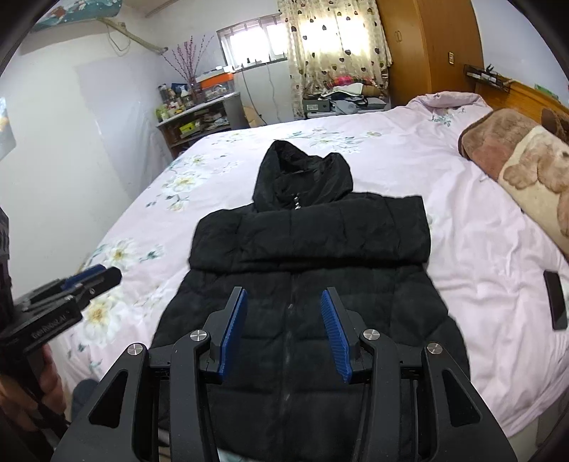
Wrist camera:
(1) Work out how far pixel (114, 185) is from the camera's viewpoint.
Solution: 1.143 m.
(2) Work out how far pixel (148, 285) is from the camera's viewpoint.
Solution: 0.433 m.
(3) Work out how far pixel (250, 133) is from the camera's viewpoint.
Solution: 1.108 m.
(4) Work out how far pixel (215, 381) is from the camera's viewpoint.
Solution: 0.063 m.
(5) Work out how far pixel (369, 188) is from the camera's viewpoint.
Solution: 0.525 m.
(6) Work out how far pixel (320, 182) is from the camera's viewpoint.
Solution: 0.500 m.
